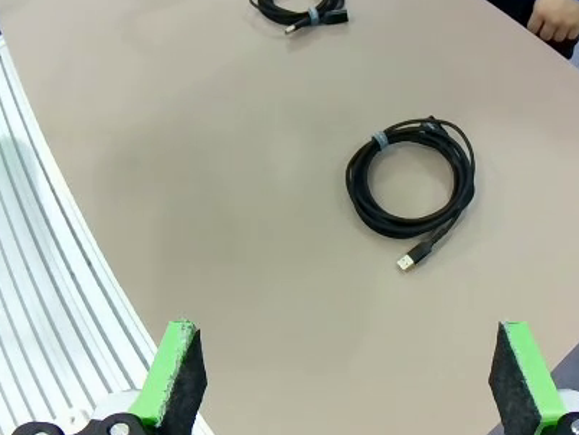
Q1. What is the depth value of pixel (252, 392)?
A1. 45.1 cm

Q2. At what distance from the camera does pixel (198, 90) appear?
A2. 62.6 cm

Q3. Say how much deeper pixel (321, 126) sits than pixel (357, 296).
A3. 9.6 cm

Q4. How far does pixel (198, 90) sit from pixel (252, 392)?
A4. 36.9 cm

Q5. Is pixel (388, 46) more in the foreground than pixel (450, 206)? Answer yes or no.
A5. No

